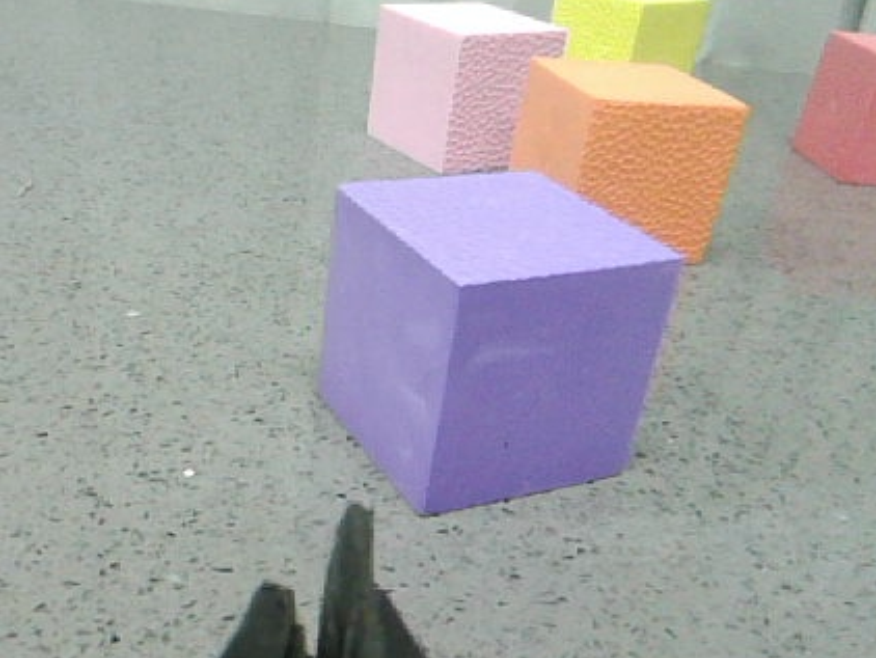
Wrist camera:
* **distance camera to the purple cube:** 0.216 metres.
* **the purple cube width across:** 0.084 metres.
